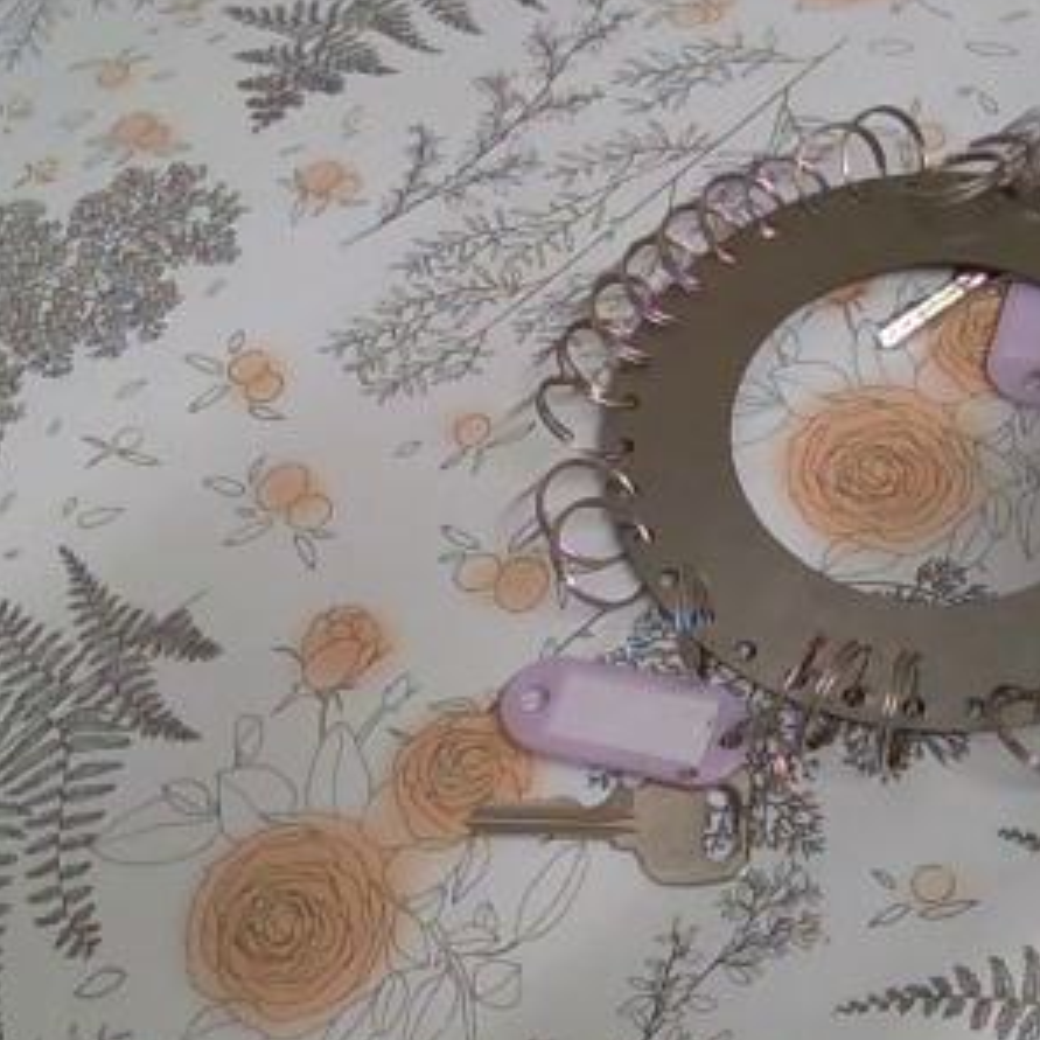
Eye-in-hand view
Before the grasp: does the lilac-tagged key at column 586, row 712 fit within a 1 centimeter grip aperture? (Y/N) N
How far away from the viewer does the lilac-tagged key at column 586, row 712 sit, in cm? approximately 25.9 centimeters
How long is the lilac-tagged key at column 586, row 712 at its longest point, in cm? approximately 4.3 centimeters
